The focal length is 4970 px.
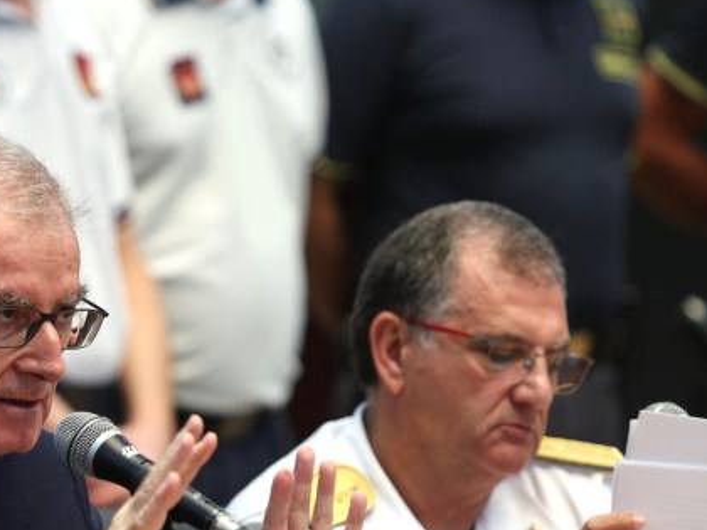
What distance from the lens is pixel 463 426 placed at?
251 inches

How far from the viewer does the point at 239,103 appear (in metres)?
9.39

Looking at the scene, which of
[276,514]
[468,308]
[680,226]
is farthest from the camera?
[680,226]

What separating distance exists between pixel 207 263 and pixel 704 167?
4.84 ft

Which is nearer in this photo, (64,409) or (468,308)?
(468,308)

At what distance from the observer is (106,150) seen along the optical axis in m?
8.88

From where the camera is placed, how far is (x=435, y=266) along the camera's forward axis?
649 cm

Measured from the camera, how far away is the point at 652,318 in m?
13.8

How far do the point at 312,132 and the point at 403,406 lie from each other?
309 centimetres

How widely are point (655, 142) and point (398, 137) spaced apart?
933 mm

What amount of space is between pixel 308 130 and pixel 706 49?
100 centimetres

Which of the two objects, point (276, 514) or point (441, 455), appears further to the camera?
point (441, 455)

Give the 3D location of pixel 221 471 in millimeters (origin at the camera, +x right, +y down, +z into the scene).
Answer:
(-245, 384, 9195)

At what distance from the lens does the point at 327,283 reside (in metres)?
9.95

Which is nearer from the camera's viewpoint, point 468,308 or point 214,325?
point 468,308

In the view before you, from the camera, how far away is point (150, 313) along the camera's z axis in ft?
29.3

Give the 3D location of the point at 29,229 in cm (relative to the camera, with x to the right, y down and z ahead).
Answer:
(-33, -4, 499)

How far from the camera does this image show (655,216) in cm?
1373

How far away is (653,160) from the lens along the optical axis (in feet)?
34.2

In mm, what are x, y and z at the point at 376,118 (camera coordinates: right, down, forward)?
(44, -286, 9719)

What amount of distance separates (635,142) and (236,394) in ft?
4.87

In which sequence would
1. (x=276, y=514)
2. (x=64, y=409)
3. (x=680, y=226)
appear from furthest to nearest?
(x=680, y=226), (x=64, y=409), (x=276, y=514)

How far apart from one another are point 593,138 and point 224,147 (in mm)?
805
